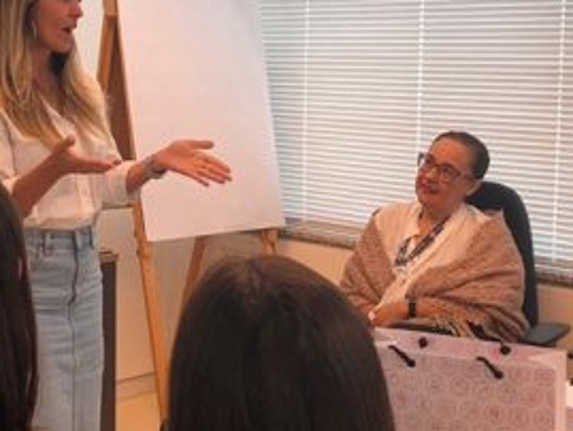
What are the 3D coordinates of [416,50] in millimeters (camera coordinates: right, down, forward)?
(430, -550, 4068)

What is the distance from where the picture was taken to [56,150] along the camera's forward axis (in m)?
2.33

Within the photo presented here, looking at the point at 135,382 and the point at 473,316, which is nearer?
the point at 473,316

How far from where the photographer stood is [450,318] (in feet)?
10.8

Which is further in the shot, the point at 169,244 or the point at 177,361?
the point at 169,244

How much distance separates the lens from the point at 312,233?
14.5 ft

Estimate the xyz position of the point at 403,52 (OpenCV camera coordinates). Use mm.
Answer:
(391, -549, 4108)

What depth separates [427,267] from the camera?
344 cm

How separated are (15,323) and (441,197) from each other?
7.01 ft

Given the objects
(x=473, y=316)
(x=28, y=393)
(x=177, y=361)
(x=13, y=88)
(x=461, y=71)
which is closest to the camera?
(x=177, y=361)

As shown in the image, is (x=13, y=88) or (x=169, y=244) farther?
(x=169, y=244)

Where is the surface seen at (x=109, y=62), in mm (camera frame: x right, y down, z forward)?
(-601, -518, 4045)

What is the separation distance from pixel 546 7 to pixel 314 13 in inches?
38.0

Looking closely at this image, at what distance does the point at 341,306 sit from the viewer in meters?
1.02

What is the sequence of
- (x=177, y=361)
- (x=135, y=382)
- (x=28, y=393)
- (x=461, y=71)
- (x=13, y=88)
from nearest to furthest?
(x=177, y=361) → (x=28, y=393) → (x=13, y=88) → (x=461, y=71) → (x=135, y=382)

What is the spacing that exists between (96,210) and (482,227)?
1217 millimetres

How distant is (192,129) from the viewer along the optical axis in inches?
163

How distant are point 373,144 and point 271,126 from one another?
0.39 metres

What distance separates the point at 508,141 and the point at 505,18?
383mm

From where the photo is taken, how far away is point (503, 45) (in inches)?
151

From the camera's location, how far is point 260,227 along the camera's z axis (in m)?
4.35

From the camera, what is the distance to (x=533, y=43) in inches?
148

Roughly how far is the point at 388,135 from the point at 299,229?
533 mm
